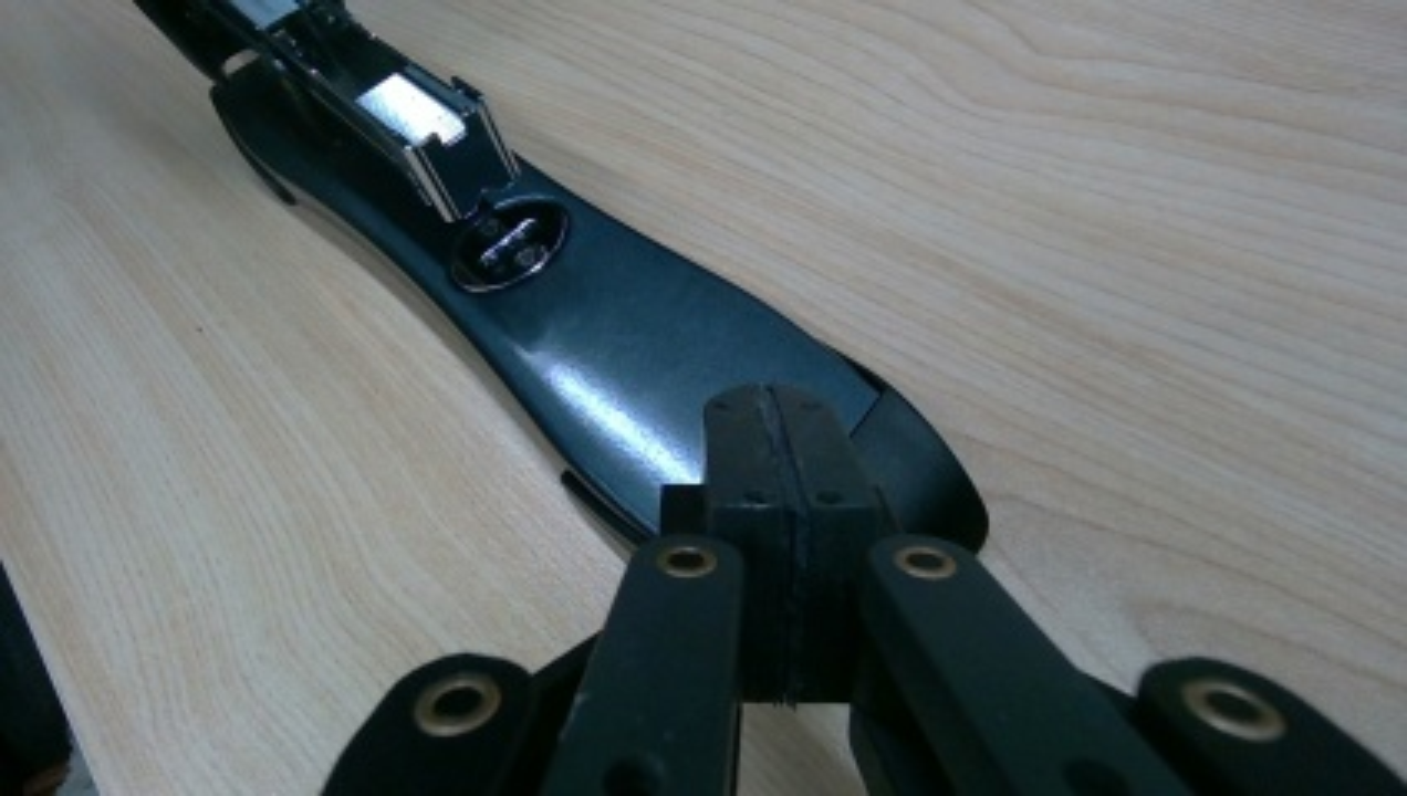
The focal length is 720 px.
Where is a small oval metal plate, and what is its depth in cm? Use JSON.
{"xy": [516, 237], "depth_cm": 15.3}
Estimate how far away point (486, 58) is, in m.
0.226
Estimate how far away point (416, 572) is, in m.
0.133
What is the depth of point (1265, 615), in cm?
10.6
